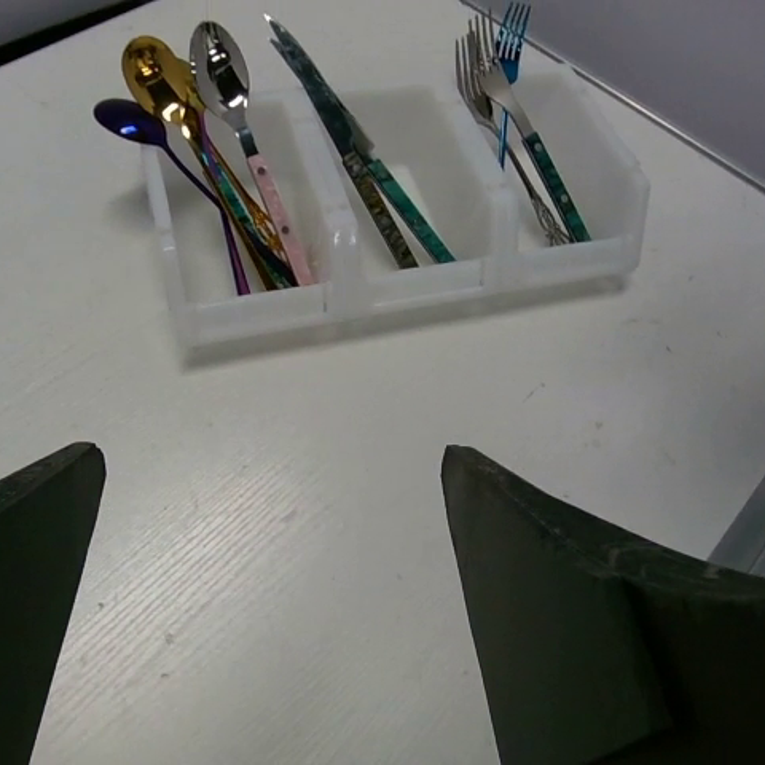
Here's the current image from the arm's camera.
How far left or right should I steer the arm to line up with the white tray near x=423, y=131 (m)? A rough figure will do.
Probably 0.11 metres to the right.
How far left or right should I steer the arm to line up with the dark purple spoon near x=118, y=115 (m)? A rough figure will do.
Probably 0.12 metres to the left.
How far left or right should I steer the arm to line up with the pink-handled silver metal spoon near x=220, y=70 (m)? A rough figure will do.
Probably 0.05 metres to the left.
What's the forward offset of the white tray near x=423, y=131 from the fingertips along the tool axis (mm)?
401 millimetres ahead.
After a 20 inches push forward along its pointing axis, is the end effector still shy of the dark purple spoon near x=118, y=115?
No.
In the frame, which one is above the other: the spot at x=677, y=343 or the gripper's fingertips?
The spot at x=677, y=343 appears above the gripper's fingertips in the frame.
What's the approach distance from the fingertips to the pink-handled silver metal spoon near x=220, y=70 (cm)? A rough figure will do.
Still 37 centimetres.
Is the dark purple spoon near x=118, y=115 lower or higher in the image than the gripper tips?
The dark purple spoon near x=118, y=115 is higher in the image.
